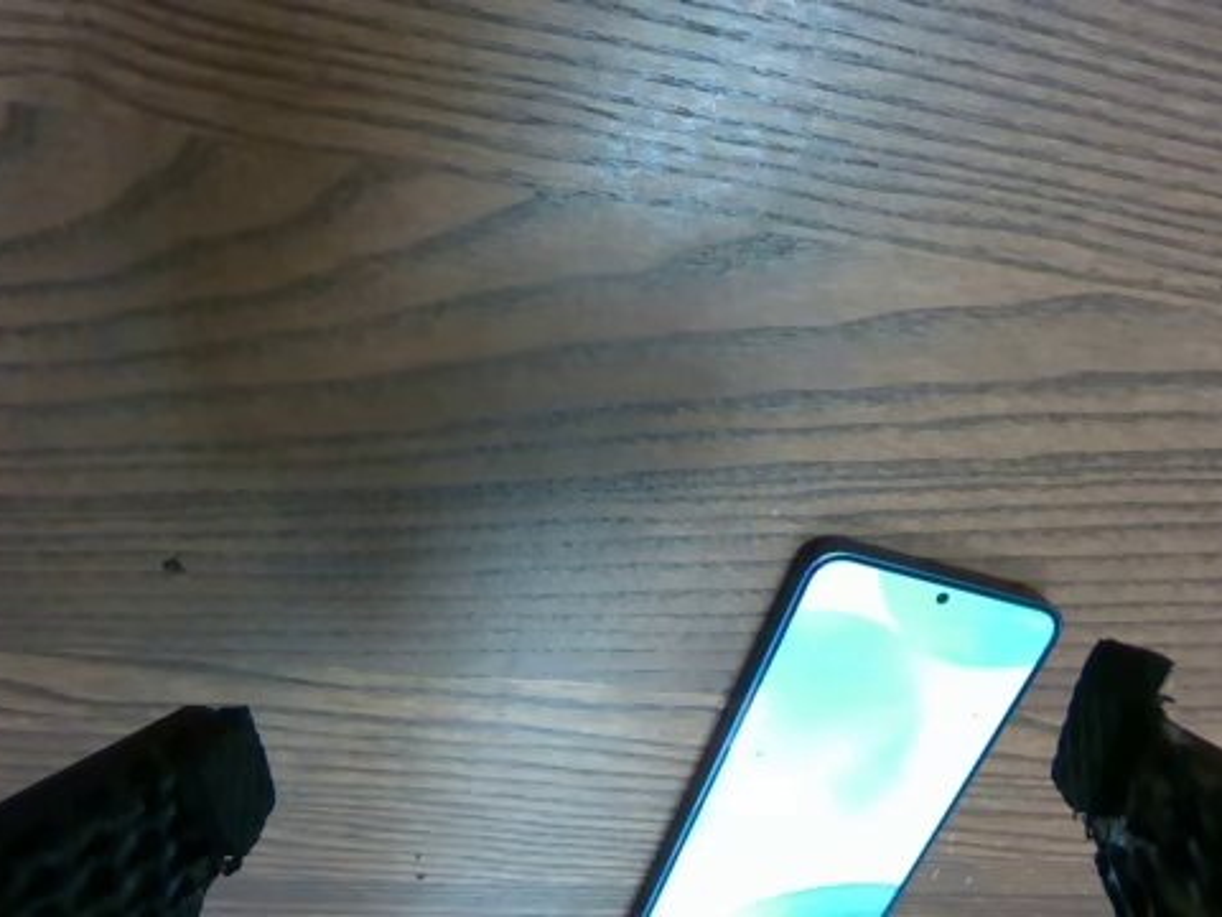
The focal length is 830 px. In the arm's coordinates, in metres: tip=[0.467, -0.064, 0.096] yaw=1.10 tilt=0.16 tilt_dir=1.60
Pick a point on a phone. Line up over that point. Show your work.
Phone: pixel (902, 648)
Going straight down, the gripper lands at: (570, 445)
Error right in the image ≈ 0.083 m
Error up in the image ≈ -0.055 m
Image right, in the arm's axes = (cos(yaw), sin(yaw)) = (cos(1.10), sin(1.10)) = (0.454, 0.891)
Image up, in the arm's axes = (-sin(yaw), cos(yaw)) = (-0.891, 0.454)
Move = error right × image right + error up × image up = 0.083 × (0.454, 0.891) + (-0.055) × (-0.891, 0.454) = (0.087, 0.049) m
Target = tip + move = (0.467, -0.064) + (0.087, 0.049) = (0.554, -0.015) m
Distance to move = √(0.087² + 0.049²) = 0.100 m
Lined up before the move (within 0.02 m)? 0.100 ≥ 0.02, so no
